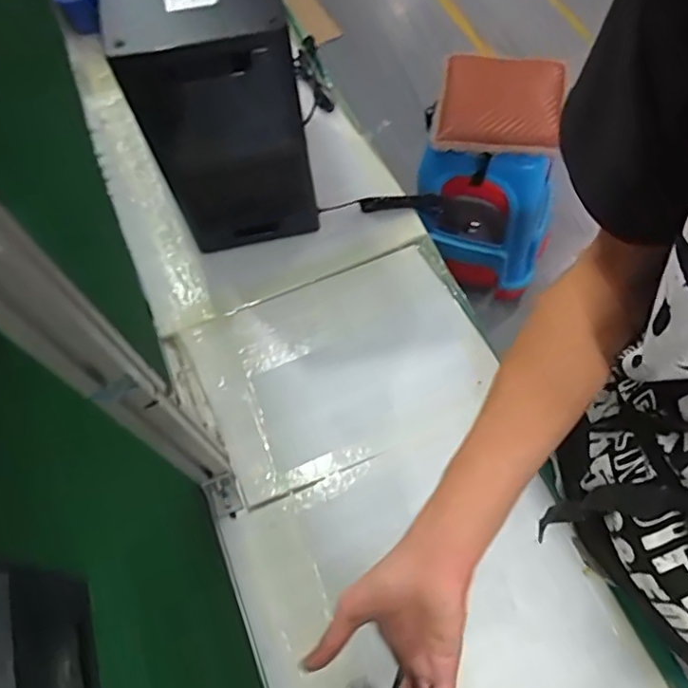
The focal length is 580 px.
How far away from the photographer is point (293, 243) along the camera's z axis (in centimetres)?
92.8

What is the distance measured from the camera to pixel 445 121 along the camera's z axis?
1.268 meters

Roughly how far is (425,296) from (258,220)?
273 millimetres

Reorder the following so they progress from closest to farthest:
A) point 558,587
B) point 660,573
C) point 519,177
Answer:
point 660,573, point 558,587, point 519,177

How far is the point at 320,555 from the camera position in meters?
0.713

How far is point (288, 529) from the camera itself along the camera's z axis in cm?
72.1

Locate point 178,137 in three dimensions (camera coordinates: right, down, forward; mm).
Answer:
(-195, -246, 703)

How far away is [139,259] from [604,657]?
83.4 centimetres

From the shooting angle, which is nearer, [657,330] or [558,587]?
[657,330]

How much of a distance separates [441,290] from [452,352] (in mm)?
109

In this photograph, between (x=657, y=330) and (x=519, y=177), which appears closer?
(x=657, y=330)

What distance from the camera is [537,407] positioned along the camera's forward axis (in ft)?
1.376

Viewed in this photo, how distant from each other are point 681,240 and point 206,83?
0.551 m

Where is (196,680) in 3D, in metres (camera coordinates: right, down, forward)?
(-0.166, 0.384, 0.682)

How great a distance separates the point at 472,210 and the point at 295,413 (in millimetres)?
829

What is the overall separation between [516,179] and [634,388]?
1.086 meters

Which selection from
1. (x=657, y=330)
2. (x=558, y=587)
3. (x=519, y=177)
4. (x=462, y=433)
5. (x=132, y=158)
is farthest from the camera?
(x=519, y=177)

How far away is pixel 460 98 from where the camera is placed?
4.225 feet

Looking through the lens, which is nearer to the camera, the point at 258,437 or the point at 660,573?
the point at 660,573

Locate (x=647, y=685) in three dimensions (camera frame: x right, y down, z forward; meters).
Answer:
(0.339, 0.381, 0.636)

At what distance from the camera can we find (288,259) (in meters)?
0.927

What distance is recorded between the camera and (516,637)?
65.7 cm

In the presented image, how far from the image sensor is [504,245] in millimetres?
1533
